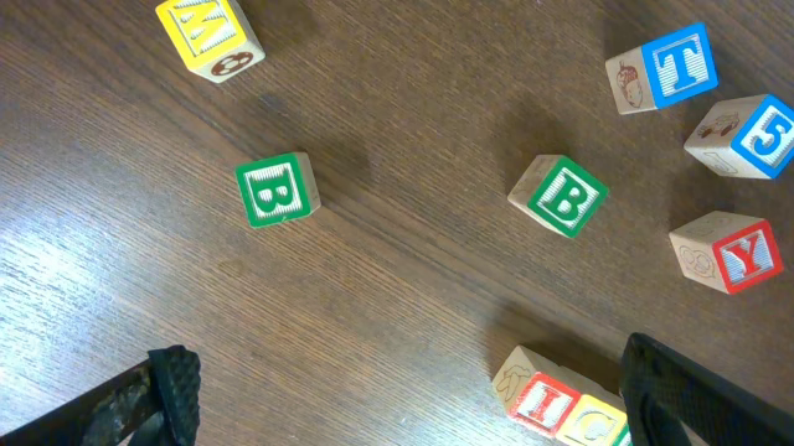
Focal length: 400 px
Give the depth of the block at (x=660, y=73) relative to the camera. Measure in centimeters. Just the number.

18.4

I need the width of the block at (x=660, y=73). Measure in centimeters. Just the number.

3.0

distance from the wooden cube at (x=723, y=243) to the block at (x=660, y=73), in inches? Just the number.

3.6

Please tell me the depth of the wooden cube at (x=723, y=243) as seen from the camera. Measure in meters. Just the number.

0.199

